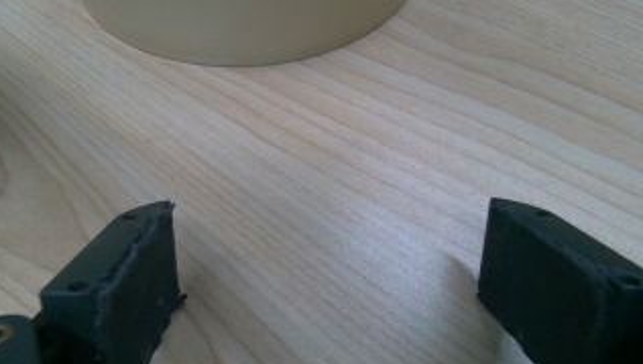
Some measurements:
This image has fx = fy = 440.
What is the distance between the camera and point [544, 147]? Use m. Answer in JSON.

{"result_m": 0.129}

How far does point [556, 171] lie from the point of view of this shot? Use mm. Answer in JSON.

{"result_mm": 125}

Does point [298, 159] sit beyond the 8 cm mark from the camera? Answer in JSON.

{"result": true}

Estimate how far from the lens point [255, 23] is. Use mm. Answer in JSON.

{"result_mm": 127}

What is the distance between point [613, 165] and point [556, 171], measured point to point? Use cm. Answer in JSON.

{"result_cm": 1.7}

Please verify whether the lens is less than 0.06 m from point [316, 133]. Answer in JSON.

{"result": false}

